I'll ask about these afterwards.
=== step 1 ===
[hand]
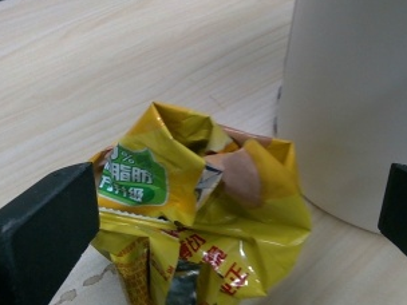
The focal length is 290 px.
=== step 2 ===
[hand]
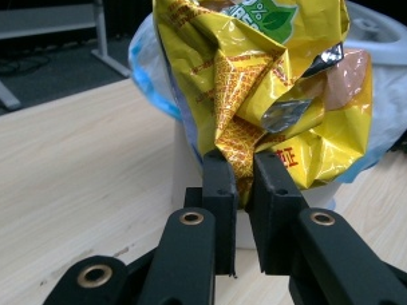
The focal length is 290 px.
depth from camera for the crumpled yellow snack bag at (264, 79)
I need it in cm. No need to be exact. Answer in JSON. {"answer_cm": 9}
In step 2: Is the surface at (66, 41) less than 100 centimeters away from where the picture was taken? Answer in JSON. {"answer": false}
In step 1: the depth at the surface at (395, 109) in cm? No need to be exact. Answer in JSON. {"answer_cm": 10}
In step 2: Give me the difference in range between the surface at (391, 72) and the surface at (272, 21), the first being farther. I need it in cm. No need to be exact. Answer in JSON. {"answer_cm": 9}
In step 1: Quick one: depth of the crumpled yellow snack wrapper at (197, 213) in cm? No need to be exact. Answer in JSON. {"answer_cm": 12}
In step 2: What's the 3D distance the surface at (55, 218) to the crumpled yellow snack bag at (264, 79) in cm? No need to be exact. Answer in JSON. {"answer_cm": 34}
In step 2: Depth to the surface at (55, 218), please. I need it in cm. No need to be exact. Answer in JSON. {"answer_cm": 35}
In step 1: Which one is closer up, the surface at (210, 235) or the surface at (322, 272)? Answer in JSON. {"answer": "surface at (210, 235)"}
